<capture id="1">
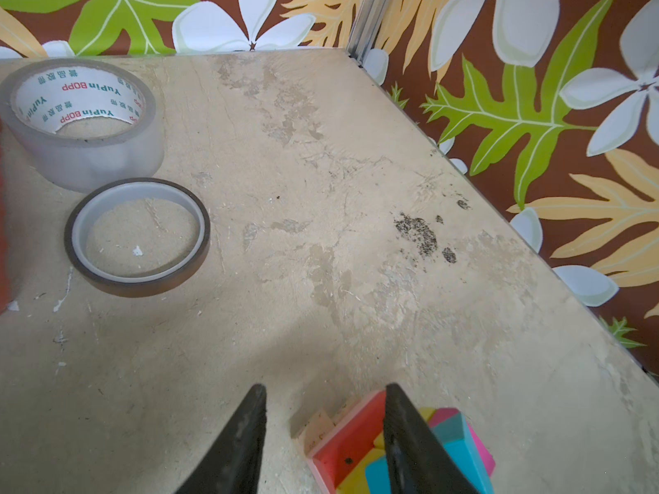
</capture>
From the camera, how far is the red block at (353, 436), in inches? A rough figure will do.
~6 inches

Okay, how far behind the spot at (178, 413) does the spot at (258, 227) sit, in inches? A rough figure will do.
~3 inches

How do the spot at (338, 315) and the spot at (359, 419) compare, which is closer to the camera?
The spot at (359, 419)

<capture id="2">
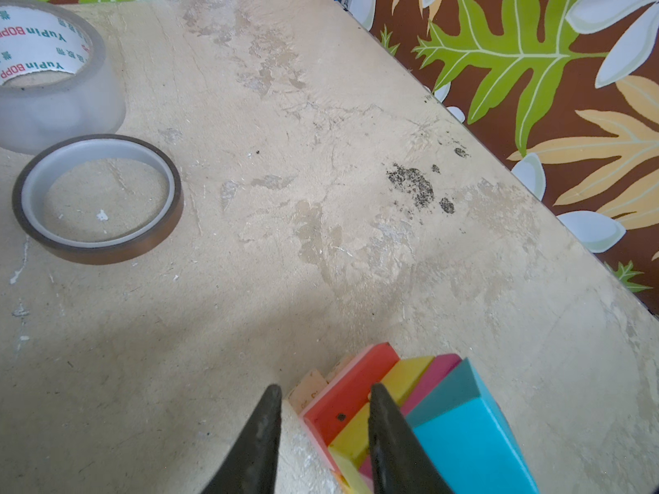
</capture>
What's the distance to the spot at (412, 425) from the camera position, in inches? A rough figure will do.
~4 inches

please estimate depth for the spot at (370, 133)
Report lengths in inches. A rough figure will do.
~13 inches

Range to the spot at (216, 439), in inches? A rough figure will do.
~6 inches

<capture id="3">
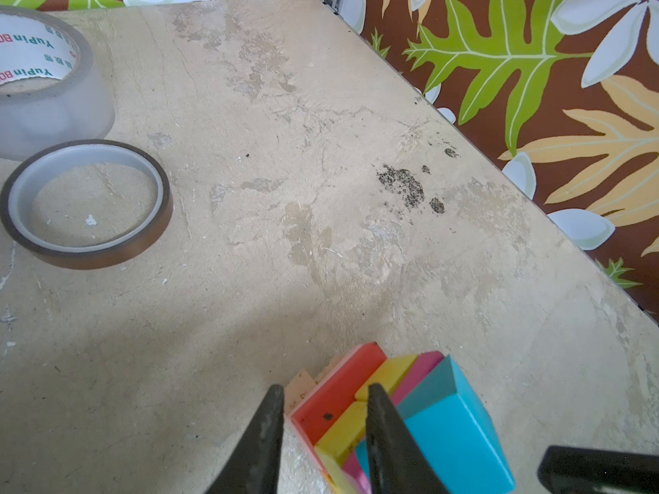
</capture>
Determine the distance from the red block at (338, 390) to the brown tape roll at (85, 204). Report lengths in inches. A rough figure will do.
~8 inches

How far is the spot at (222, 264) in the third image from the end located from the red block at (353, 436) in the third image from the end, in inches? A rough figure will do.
~6 inches

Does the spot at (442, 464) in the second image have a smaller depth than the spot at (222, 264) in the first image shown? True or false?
True

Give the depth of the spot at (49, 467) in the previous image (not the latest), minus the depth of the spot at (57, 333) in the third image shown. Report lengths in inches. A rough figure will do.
-1 inch

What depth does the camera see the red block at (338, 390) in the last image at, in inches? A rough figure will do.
~6 inches

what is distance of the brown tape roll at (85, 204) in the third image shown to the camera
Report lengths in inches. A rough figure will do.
~8 inches

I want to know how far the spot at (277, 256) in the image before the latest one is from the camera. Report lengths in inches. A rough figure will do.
~9 inches

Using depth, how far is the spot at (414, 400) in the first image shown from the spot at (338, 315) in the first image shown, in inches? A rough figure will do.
~3 inches

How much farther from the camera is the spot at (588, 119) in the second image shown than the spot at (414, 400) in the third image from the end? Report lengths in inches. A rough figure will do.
5 inches

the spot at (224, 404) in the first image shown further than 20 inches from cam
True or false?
False

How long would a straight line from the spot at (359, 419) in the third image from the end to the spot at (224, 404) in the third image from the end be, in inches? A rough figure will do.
~4 inches

